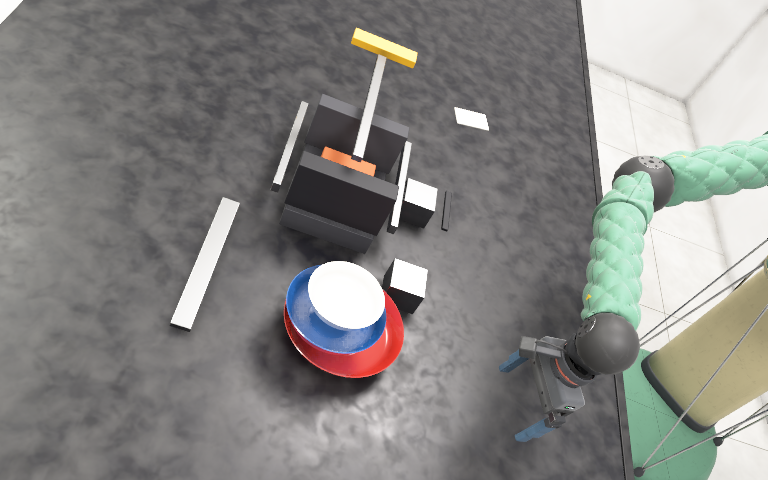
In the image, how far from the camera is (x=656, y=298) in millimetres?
2956

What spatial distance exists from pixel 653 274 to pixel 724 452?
0.79 m

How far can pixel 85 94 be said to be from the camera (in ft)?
4.61

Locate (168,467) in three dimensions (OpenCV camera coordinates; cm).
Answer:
(-31.1, 32.8, 102.1)

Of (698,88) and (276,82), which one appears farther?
(698,88)

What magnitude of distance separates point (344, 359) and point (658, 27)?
330.3 cm

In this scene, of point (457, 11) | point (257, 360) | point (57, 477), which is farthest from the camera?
point (457, 11)

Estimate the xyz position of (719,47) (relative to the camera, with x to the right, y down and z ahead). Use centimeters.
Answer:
(182.6, -104.8, 385.0)

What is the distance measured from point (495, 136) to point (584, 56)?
64.2cm

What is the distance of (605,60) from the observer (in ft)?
13.12

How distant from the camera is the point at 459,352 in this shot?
134.0cm

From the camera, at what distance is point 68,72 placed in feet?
4.67

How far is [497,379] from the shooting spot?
1332mm

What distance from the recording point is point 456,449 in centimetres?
120.8

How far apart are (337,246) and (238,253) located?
200mm

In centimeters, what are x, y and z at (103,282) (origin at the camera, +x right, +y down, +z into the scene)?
(-46.2, 7.0, 116.6)

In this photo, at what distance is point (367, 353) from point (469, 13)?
1.31 m

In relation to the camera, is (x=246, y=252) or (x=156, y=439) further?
(x=246, y=252)

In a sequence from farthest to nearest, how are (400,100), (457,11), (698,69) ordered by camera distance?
1. (698,69)
2. (457,11)
3. (400,100)

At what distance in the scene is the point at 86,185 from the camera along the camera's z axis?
127.2 cm

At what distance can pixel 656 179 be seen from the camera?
53.07 inches

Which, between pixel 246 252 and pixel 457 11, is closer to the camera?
pixel 246 252

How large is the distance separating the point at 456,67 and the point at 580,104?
398 mm
